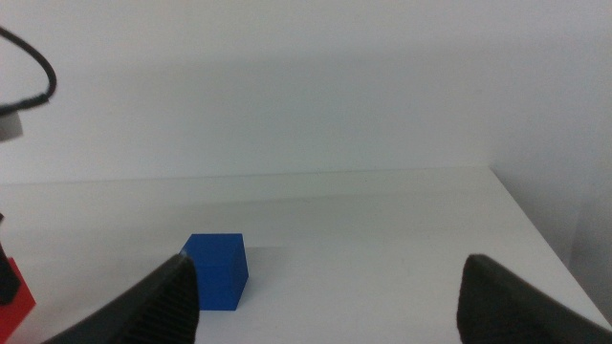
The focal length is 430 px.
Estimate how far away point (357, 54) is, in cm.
58.3
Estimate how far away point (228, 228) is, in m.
0.525
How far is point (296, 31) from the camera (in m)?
0.576
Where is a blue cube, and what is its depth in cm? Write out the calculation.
Position in the image: (215, 249)
Edge pixels: (215, 234), (215, 310)
Span in pixels = 310 − 234 = 76 px
Physical span ≈ 6.9 cm
Depth = focal length × physical span ÷ span in pixels = 430 × 6.9 ÷ 76 = 39.0 cm
